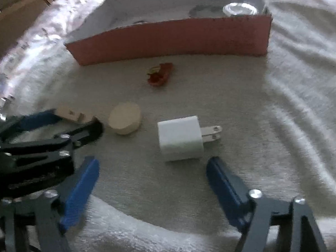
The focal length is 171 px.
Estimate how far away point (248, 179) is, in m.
0.099
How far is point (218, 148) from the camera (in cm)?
11.8
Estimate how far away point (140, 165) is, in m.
0.131
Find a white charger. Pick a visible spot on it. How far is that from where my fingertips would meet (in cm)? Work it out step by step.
Where the fingertips would meet: at (153, 160), depth ≈ 12.9 cm
White charger: at (181, 137), depth ≈ 10.9 cm
Ahead = object depth - fingertip depth = 10.9 - 12.9 = -2.0 cm
Right of the fingertips ≈ 1.8 cm
Down from the fingertips ≈ -2.1 cm
Distance = sqrt(ahead^2 + right^2 + down^2) = sqrt((-2.0)^2 + 1.8^2 + (-2.1)^2) = 3.4 cm
